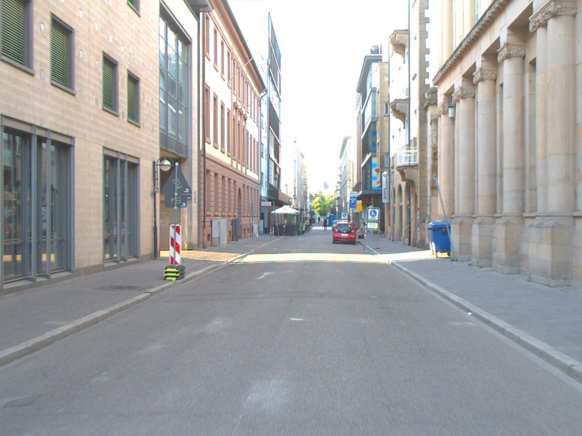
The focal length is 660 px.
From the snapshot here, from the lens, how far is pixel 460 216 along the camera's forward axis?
24110 mm

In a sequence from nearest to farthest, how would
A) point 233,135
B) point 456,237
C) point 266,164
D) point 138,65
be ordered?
point 138,65, point 456,237, point 233,135, point 266,164

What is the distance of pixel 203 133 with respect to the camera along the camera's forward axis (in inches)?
1371

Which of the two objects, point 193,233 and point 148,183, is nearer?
point 148,183

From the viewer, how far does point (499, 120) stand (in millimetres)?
20455

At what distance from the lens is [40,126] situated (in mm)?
15058

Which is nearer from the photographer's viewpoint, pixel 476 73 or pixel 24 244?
pixel 24 244

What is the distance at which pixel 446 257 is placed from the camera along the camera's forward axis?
25.4 meters

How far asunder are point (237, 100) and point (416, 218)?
17.6 metres

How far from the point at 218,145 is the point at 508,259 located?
24.4 meters

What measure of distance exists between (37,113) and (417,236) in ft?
84.4

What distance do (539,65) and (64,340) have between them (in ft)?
37.7

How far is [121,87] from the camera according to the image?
2087 centimetres

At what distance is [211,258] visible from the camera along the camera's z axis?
28.1m

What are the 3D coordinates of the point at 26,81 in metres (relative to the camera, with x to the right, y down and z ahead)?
(-5.59, -2.75, 14.41)

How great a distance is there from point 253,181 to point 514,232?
4203 centimetres

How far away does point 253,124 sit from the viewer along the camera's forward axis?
196ft

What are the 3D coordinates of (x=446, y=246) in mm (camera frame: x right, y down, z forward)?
(6102, 1053, 25667)

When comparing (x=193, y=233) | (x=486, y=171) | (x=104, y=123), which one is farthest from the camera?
(x=193, y=233)

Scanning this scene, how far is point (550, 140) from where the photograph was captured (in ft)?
47.0

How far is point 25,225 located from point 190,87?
18352 mm

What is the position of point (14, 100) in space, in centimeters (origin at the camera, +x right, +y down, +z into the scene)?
(-562, -228, 1385)

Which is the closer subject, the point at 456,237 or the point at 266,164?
the point at 456,237
